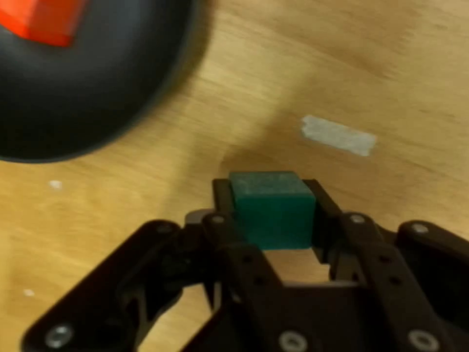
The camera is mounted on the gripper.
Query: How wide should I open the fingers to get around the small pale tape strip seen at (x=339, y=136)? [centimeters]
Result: 1.3 cm
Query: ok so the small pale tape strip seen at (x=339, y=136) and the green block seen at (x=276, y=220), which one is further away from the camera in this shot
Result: The farther one is the small pale tape strip.
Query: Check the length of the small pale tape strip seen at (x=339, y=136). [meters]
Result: 0.042 m, roughly.
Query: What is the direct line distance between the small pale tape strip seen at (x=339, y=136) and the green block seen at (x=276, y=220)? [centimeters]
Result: My estimate is 8.3 cm.
